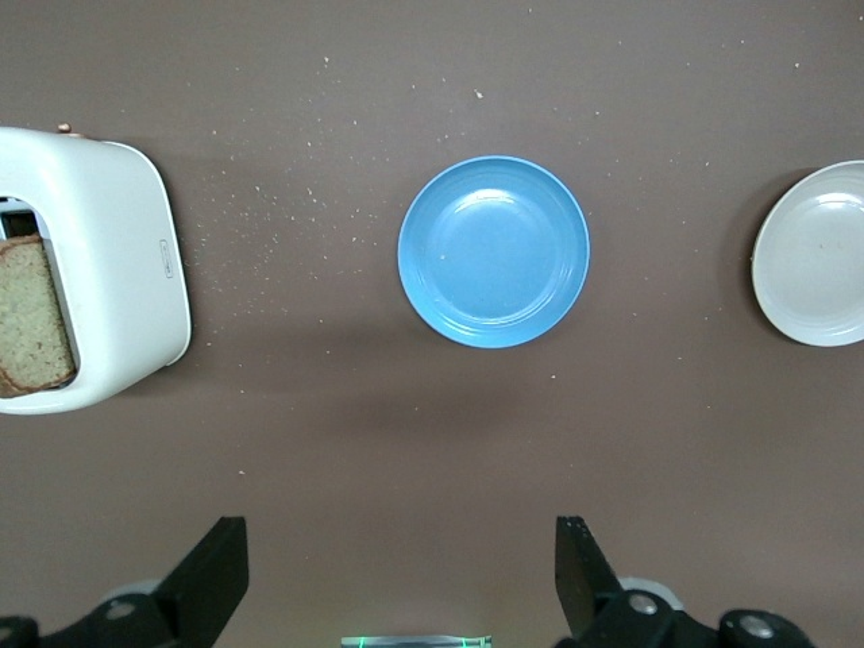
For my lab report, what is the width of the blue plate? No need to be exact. 20 centimeters
